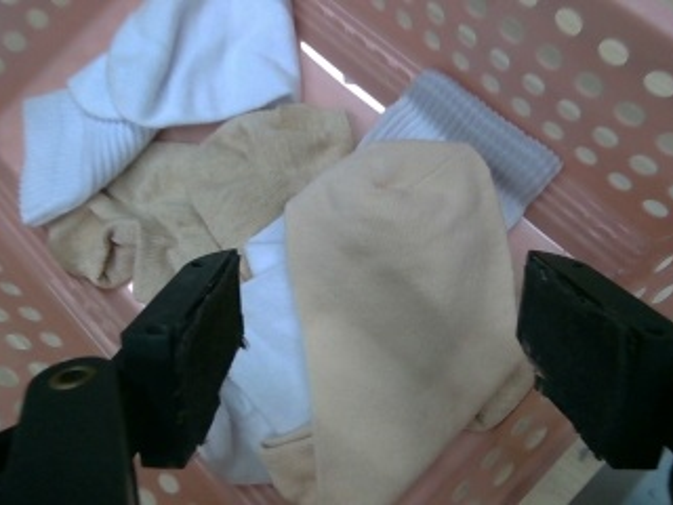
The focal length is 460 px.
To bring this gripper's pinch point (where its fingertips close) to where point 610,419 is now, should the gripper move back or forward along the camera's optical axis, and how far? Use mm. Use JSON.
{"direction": "back", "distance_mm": 44}

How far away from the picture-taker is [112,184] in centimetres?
20.4

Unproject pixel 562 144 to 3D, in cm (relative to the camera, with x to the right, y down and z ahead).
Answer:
(8.5, -4.1, 17.0)

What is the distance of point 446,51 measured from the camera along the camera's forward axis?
18.0cm

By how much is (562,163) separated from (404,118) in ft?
0.211

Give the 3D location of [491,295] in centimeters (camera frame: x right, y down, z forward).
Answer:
(5.3, 1.5, 15.5)

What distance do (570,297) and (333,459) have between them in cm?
10.6

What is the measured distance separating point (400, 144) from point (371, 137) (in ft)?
0.107

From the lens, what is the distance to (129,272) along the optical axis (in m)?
0.199

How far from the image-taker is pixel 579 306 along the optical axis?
0.251 ft

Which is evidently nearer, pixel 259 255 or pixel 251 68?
pixel 259 255

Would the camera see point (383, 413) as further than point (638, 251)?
No

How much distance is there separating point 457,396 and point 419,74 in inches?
5.05

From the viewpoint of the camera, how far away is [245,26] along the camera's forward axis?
205 millimetres

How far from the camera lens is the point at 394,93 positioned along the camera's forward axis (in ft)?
0.656

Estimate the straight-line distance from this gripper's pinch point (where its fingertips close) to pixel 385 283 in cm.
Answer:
3.8

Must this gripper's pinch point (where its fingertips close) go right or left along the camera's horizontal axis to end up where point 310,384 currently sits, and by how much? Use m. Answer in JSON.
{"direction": "left", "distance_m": 0.019}

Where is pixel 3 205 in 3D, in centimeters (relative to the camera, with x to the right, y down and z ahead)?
(-16.0, -2.3, 22.0)

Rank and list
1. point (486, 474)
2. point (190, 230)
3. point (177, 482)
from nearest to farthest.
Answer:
point (486, 474) → point (177, 482) → point (190, 230)

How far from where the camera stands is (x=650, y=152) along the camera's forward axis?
141mm

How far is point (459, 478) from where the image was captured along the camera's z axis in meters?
0.164

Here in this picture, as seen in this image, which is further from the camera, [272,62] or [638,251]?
[272,62]

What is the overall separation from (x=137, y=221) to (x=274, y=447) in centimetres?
10.5

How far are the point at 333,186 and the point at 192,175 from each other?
72 millimetres

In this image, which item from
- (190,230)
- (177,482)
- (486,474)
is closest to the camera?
(486,474)

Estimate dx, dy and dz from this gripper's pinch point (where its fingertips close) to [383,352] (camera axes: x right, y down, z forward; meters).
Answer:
(0.005, 0.027, 0.039)

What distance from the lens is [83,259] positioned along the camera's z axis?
198mm
